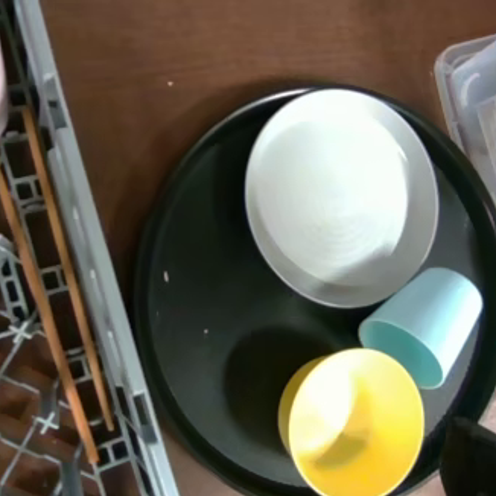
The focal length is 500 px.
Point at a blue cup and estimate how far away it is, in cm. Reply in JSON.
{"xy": [417, 329], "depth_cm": 37.8}
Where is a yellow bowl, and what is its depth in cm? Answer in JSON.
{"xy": [349, 416], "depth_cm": 42.8}
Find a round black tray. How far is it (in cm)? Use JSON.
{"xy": [230, 332], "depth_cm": 40.7}
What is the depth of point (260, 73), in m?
0.429
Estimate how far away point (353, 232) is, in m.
0.441
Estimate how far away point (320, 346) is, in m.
0.430
